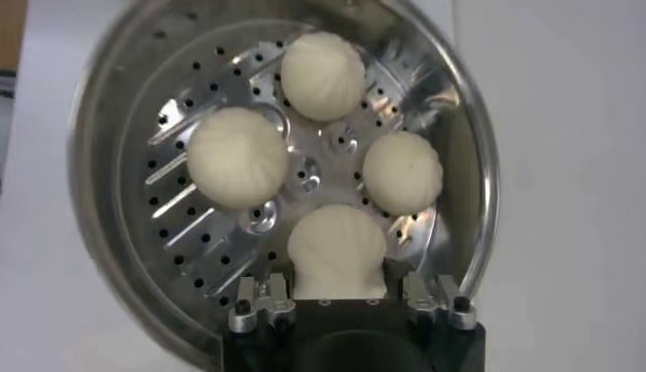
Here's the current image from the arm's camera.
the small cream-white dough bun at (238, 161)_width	2.7 inches
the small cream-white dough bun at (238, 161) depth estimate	8.7 inches
